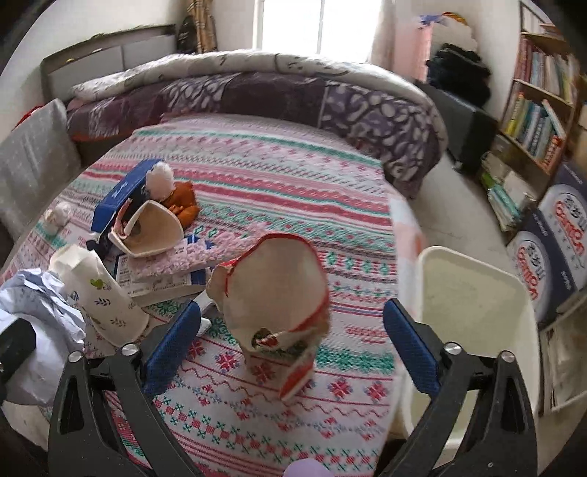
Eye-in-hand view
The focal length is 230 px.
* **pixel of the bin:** (473,316)
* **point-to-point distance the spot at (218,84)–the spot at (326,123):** 33 cm
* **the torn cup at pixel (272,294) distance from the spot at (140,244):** 13 cm
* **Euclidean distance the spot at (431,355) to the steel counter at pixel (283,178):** not in this picture
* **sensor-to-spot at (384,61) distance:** 164 cm
